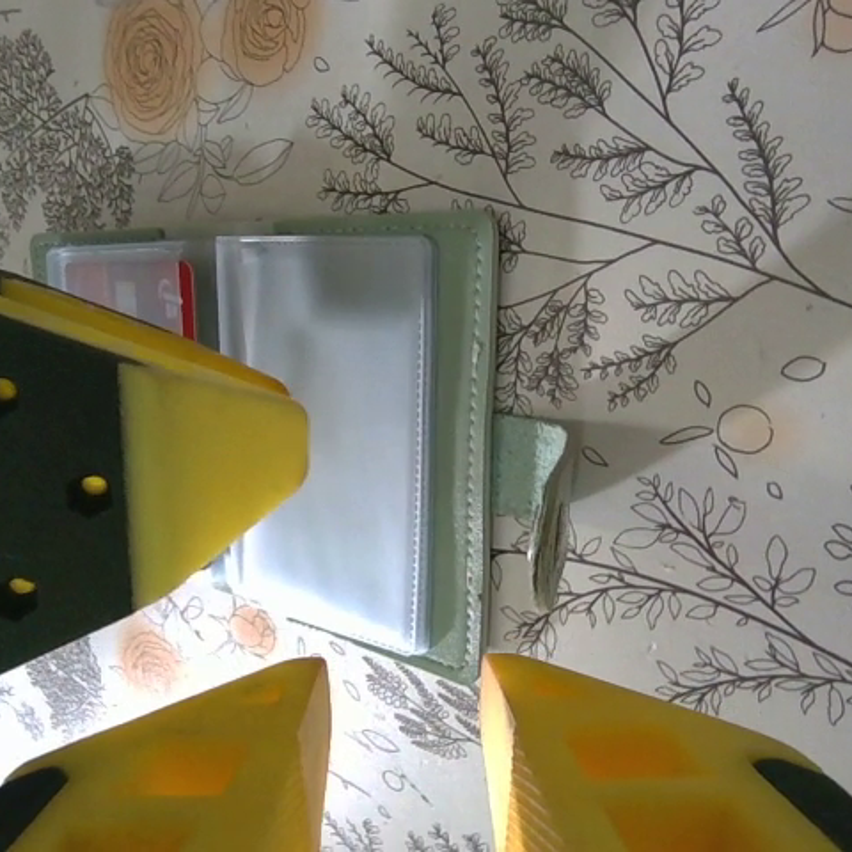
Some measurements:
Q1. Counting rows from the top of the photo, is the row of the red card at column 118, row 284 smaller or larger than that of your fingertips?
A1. The row number is smaller for the red card at column 118, row 284.

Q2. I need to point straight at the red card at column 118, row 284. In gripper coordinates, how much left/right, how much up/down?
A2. Shift 7.9 cm left and 2.6 cm up.

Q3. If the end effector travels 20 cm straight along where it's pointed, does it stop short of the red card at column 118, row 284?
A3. no

